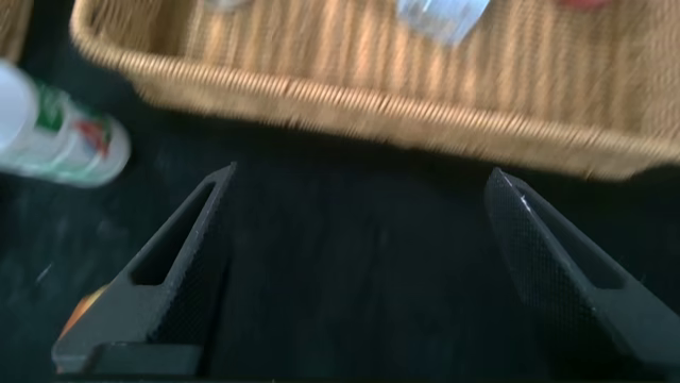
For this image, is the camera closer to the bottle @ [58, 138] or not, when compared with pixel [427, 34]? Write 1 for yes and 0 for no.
1
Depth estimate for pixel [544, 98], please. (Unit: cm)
26.4
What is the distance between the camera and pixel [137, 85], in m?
0.249
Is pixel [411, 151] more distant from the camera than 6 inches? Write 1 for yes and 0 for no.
1
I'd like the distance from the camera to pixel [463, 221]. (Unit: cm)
25.7
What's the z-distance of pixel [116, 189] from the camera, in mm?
259
